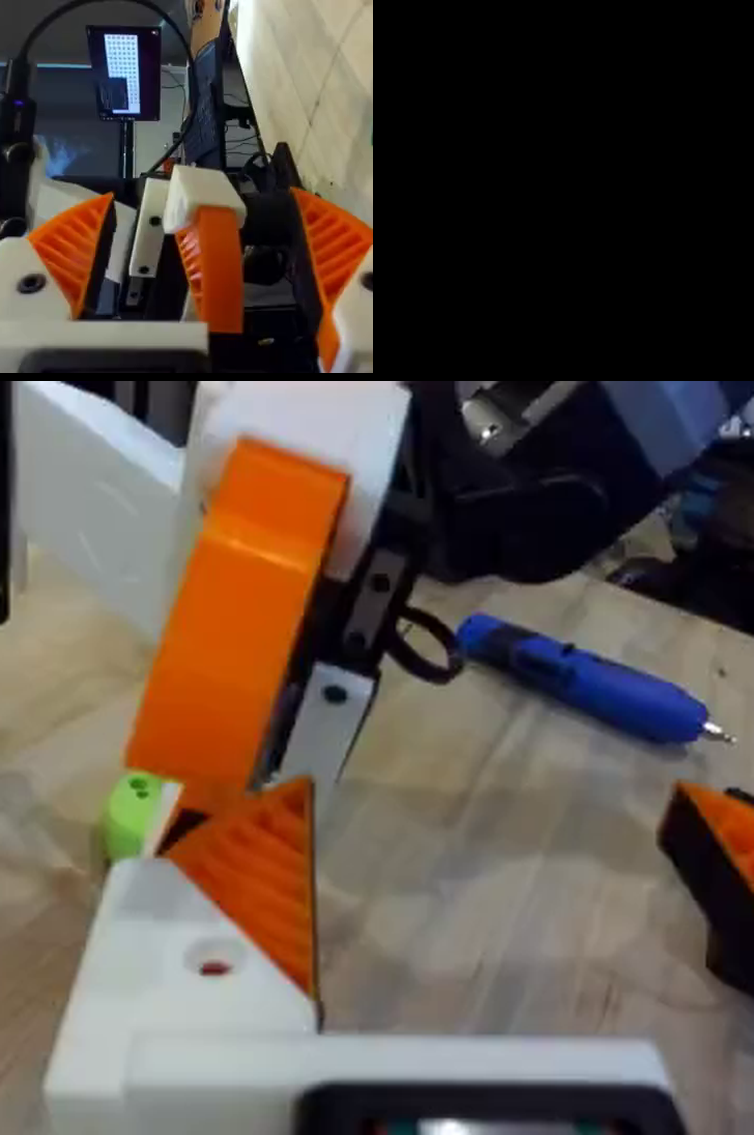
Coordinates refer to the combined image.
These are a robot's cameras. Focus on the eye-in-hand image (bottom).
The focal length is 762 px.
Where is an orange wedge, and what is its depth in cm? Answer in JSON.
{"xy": [248, 614], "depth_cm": 11.2}
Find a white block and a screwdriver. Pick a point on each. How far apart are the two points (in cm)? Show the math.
White block: pixel (303, 426), depth ≈ 12.2 cm
Screwdriver: pixel (583, 677), depth ≈ 60.1 cm
Offset across the image ≈ 21.4 cm
Depth offset = 60.1 − 12.2 = 47.9 cm
Total distance = √(offset across the image² + depth offset²) = √(21.4² + 47.9²) = 52.5 cm
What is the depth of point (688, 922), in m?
0.436
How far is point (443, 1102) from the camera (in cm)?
11.1
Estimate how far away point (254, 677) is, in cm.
11.3
